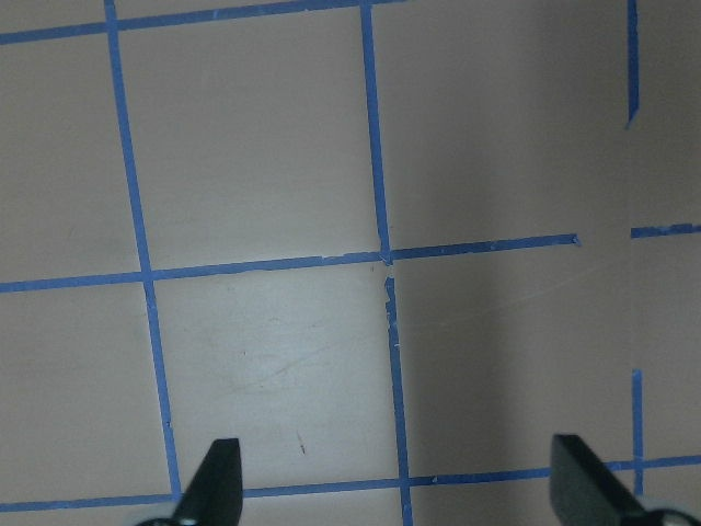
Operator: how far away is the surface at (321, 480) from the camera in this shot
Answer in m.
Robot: 0.532
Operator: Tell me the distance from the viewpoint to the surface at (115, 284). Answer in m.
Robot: 0.509
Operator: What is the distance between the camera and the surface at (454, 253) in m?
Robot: 0.497
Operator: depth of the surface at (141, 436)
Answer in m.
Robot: 0.530
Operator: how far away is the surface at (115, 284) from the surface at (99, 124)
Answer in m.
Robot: 0.156
